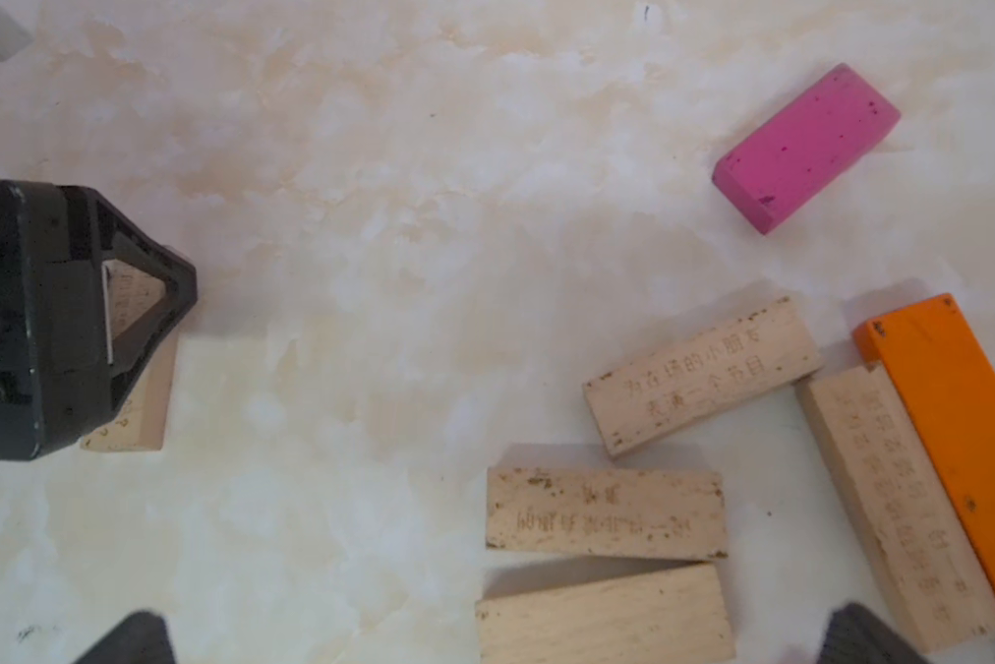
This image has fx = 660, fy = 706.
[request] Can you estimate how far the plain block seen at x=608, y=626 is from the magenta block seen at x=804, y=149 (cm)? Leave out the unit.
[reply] 16.5
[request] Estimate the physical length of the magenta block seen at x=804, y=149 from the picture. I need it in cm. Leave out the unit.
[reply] 6.4
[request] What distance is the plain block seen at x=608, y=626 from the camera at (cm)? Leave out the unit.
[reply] 20.1
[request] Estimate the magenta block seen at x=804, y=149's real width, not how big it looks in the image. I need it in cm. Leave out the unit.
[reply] 3.0
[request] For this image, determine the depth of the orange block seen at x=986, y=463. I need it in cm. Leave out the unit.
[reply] 19.8
